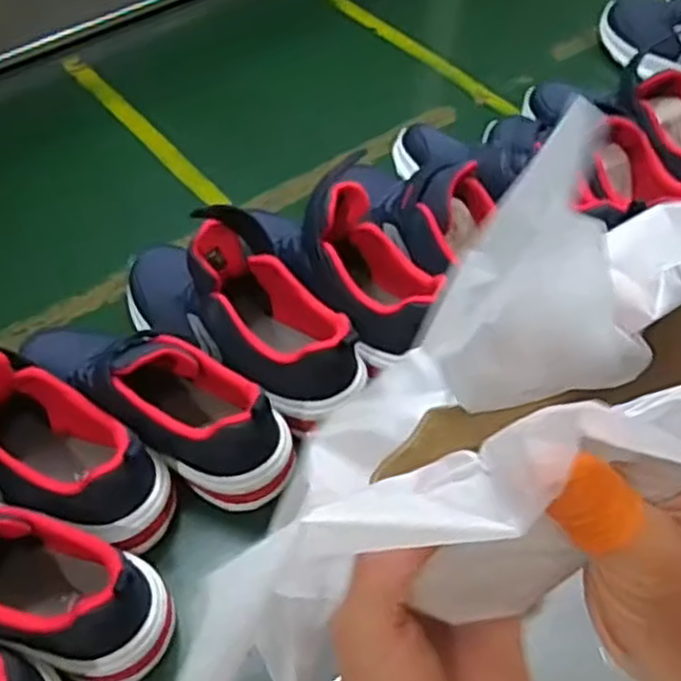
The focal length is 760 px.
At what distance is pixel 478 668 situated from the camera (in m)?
0.271

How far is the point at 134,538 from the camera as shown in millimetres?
510

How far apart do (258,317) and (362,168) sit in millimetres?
216

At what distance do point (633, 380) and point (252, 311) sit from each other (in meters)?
0.416

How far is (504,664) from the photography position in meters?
0.278

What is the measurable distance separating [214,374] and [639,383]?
0.336m

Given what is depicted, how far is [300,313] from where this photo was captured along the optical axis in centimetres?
58.5

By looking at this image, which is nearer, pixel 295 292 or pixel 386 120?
pixel 295 292

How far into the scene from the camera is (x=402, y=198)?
2.051 feet

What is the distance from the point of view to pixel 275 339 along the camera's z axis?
0.616 meters

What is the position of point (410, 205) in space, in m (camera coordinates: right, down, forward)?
(0.056, -0.109, 0.617)

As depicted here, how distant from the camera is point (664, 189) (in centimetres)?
66.8

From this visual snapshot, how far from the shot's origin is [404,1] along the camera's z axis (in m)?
1.650

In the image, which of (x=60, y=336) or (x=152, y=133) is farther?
(x=152, y=133)

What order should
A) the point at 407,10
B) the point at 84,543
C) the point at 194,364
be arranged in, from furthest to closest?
the point at 407,10, the point at 194,364, the point at 84,543

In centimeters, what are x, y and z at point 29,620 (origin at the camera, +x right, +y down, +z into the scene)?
(-17.8, 16.0, 42.0)

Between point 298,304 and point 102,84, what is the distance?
0.456 metres

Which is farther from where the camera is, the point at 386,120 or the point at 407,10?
the point at 407,10

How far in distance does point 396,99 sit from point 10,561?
0.897m

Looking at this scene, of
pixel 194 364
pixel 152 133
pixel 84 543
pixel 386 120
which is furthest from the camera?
pixel 386 120

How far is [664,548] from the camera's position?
8.80 inches

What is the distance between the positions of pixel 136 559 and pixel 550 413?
361 mm

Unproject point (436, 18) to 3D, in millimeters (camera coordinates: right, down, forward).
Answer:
(162, -553, 1313)
